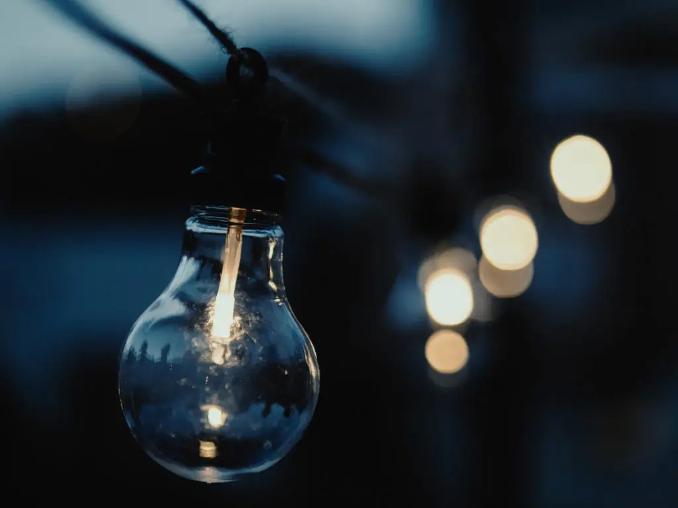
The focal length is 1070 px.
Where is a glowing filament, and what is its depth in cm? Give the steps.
Pixel: (228, 282)
Edges: (216, 362), (238, 208)
Size in the image = √((238 − 216)² + (362 − 208)²) = 156 px
Physical size ≈ 4.3 cm
Depth = focal length × physical size ÷ size in the image = 1070 × 4.3 ÷ 156 = 29.5 cm
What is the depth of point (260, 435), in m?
0.288
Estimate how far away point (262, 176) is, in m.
0.287
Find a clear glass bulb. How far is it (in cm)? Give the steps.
Pixel: (221, 355)
Edges: (206, 481), (237, 208)
Size in the image = √((237 − 206)² + (481 − 208)²) = 275 px
Physical size ≈ 7.4 cm
Depth = focal length × physical size ÷ size in the image = 1070 × 7.4 ÷ 275 = 28.8 cm
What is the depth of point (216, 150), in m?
0.286
